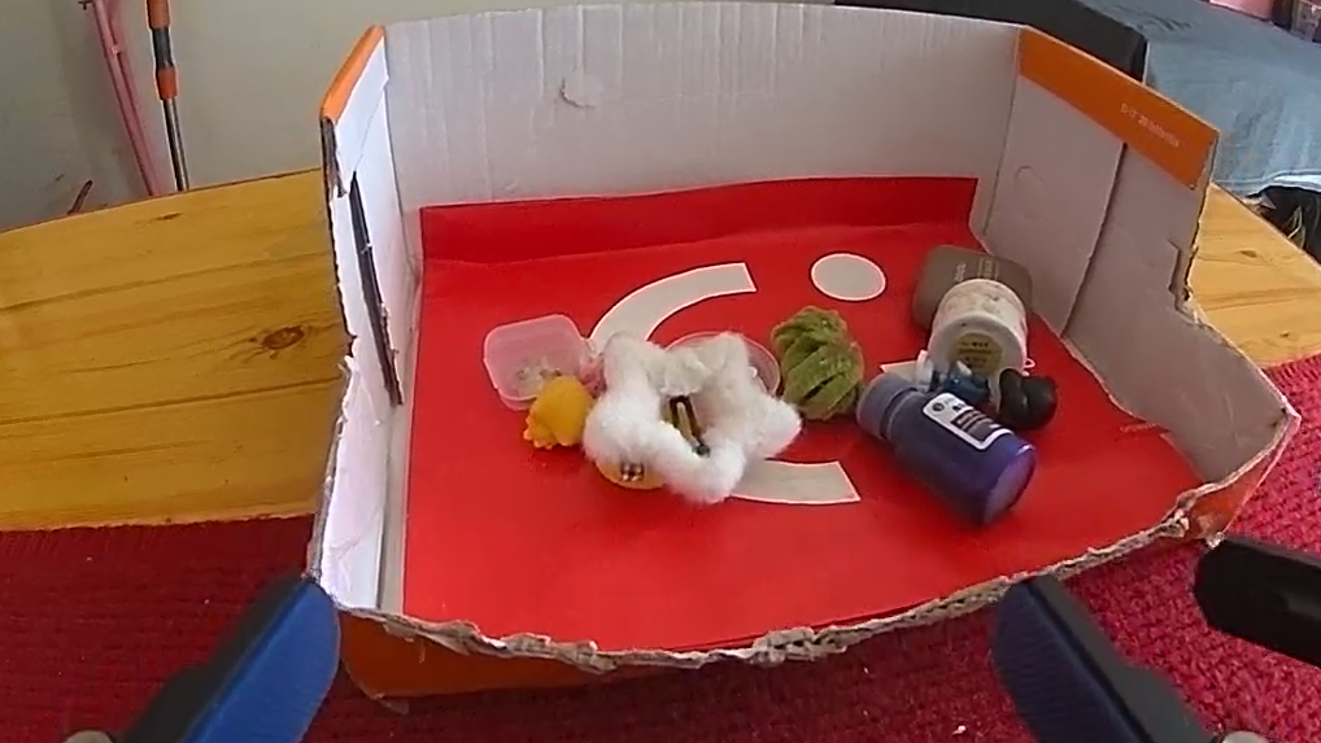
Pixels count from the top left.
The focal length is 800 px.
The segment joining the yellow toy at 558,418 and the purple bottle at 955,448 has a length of 12.0 cm.
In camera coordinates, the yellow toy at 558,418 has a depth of 24.3 cm.
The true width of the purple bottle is 2.7 cm.
